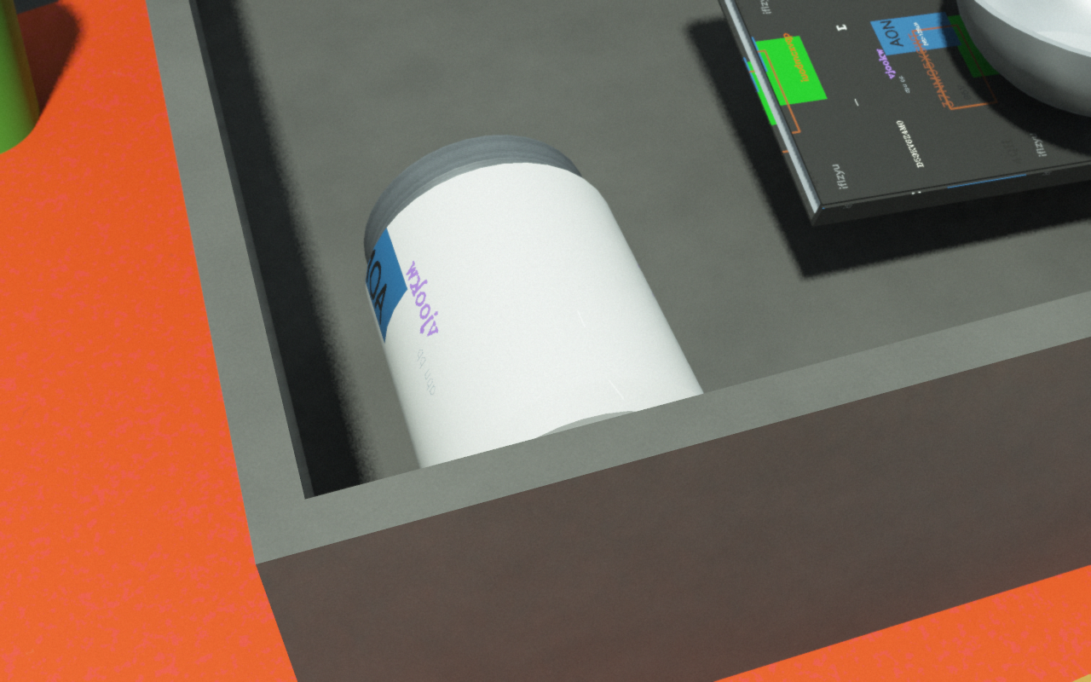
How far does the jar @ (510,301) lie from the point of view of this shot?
Roughly 0.35 m.
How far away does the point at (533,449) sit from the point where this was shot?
The camera is 0.28 m from the point at (533,449).
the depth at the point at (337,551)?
The depth is 0.27 m.
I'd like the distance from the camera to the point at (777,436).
About 0.29 m.
